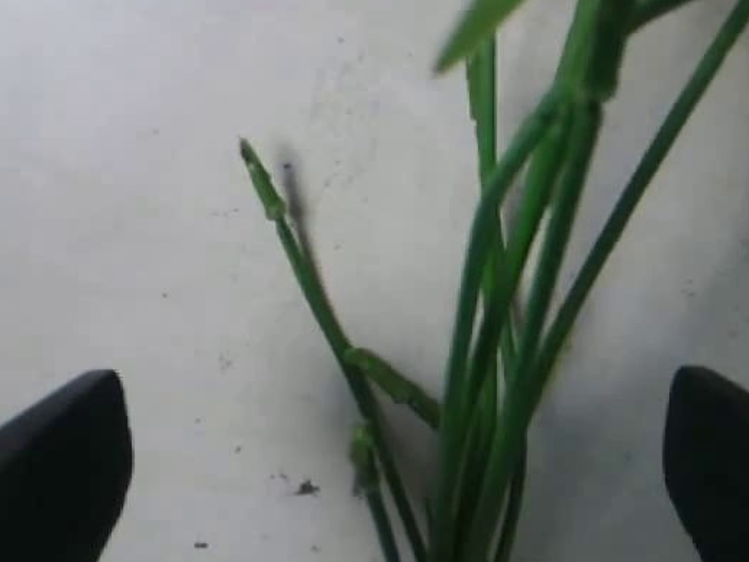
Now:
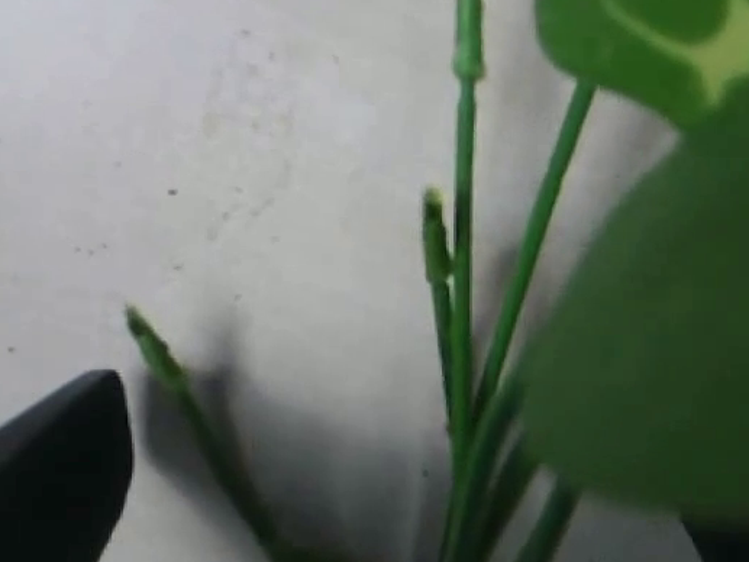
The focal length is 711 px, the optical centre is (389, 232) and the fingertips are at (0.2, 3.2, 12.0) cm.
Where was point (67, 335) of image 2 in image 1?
[208, 281]
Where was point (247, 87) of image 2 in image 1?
[342, 82]
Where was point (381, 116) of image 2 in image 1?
[445, 97]
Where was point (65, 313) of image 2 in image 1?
[207, 263]
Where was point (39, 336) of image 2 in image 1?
[187, 283]
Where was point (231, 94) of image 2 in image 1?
[330, 88]
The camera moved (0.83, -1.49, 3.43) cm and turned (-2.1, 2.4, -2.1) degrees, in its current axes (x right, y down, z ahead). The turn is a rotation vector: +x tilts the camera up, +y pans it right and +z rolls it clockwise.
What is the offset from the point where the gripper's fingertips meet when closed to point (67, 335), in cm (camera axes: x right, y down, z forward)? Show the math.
Match in image 1: (208, 281)
Lens distortion: small
Corrected for the turn = (208, 281) rotated by (2.1, -2.4, 2.1) degrees = (175, 248)
Shift in x = 175 - 67 = 108 px
Pixels from centre = 175 - 389 = -214 px
Depth = (focal length * move right - pixels from centre * move ahead) / shift = (711 * 0.83 - (-214) * 3.43) / 108 = (590.13 - (-734.02)) / 108 = 1324.15 / 108 = 12.3 cm
Right of the camera = (x - centre x) * depth / focal length = (67 - 389) * 12.3 / 711 = -5.6 cm
Down from the camera = (y - centre y) * depth / focal length = (335 - 232) * 12.3 / 711 = 1.8 cm
From the fingertips = (right, down, depth) - fingertips = (-5.6, 1.8, 12.3) - (0.2, 3.2, 12.0) = (-5.8, -1.4, 0.3) cm
Between the fingers? no
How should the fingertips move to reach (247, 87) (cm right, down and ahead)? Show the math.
Match in image 1: (342, 82)
Lens distortion: small
Corrected for the turn = (342, 82) rotated by (2.1, -2.4, 2.1) degrees = (318, 52)
Shift in x = 318 - 247 = 71 px
Pixels from centre = 318 - 389 = -71 px
Depth = (focal length * move right - pixels from centre * move ahead) / shift = (711 * 0.83 - (-71) * 3.43) / 71 = (590.13 - (-243.53)) / 71 = 833.66 / 71 = 11.7 cm
Right of the camera = (x - centre x) * depth / focal length = (247 - 389) * 11.7 / 711 = -2.3 cm
Down from the camera = (y - centre y) * depth / focal length = (87 - 232) * 11.7 / 711 = -2.4 cm
From the fingertips = (right, down, depth) - fingertips = (-2.3, -2.4, 11.7) - (0.2, 3.2, 12.0) = (-2.5, -5.6, -0.3) cm
Between the fingers? no
